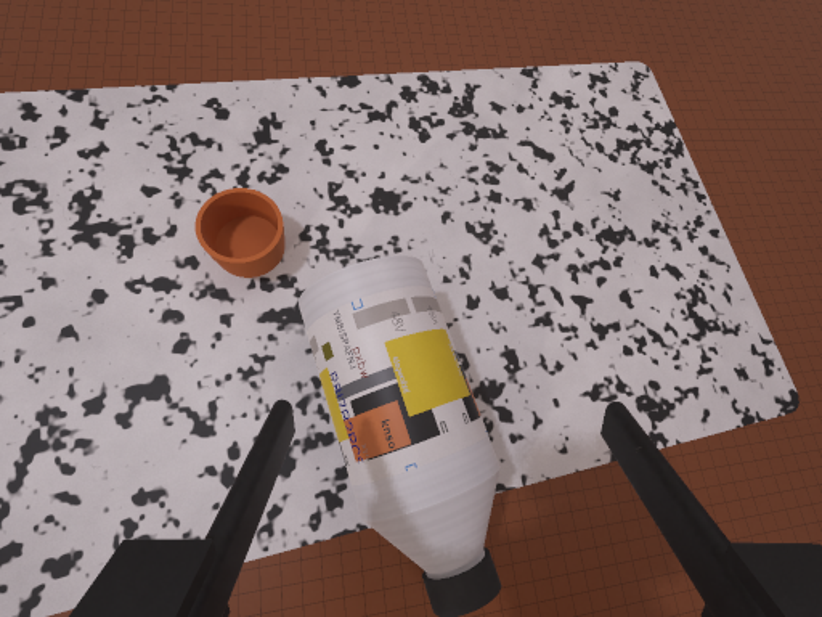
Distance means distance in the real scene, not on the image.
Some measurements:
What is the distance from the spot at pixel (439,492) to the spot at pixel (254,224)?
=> Around 6.8 inches.
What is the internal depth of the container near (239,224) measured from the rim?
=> Around 0.8 inches.
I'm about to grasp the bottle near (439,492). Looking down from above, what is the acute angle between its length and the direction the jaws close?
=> Around 70 deg.
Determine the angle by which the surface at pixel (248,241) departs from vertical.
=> Around 90 deg.
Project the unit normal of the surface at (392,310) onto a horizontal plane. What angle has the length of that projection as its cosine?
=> Around 83 deg.
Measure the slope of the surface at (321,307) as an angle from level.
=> Around 47 deg.
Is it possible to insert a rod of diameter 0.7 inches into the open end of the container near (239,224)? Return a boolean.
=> True
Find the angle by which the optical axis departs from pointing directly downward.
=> Around 20 deg.
